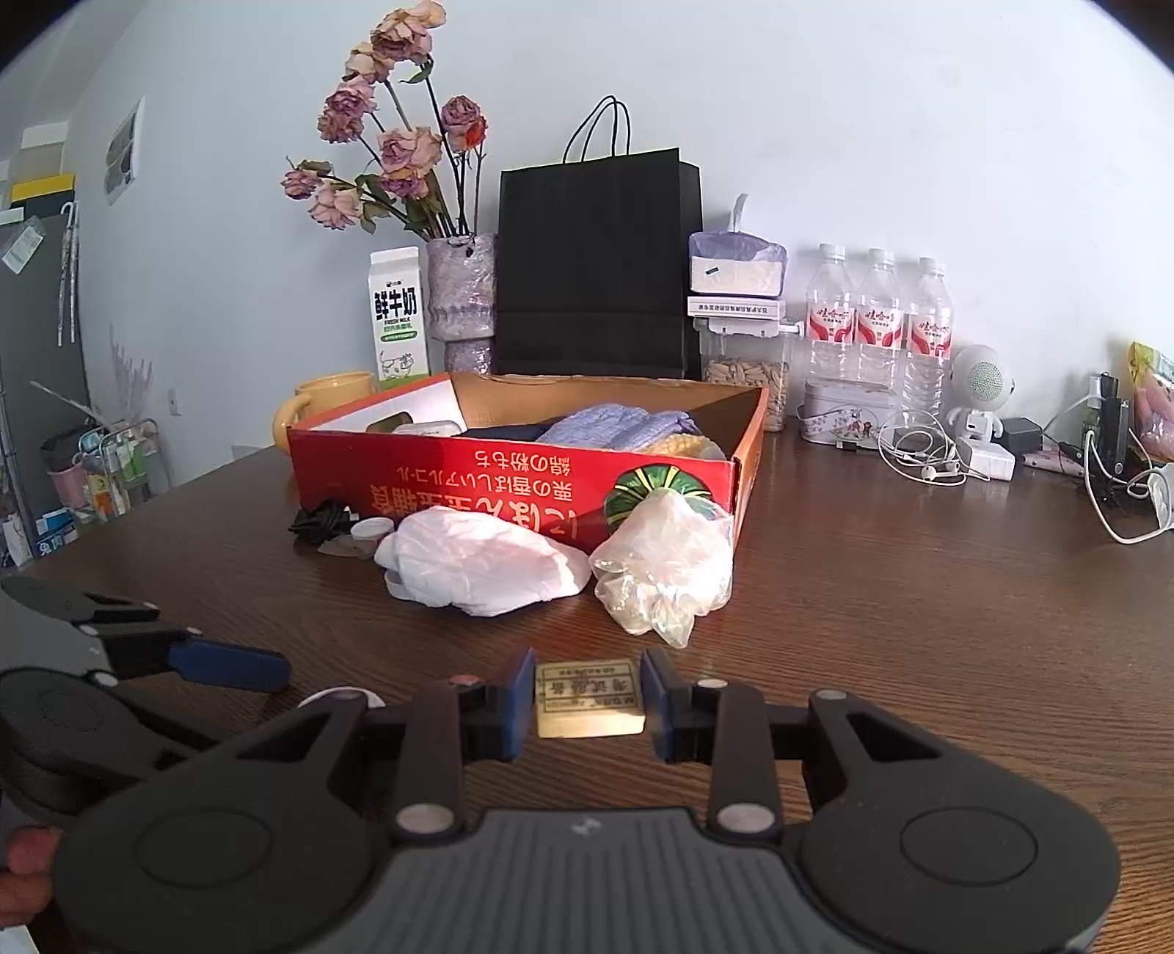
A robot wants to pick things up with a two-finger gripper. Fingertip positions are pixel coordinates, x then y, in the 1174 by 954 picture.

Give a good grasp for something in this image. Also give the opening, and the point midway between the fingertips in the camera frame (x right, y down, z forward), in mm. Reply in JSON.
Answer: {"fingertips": [[167, 719], [305, 627]], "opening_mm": 79, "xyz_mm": [-146, 59, 188]}

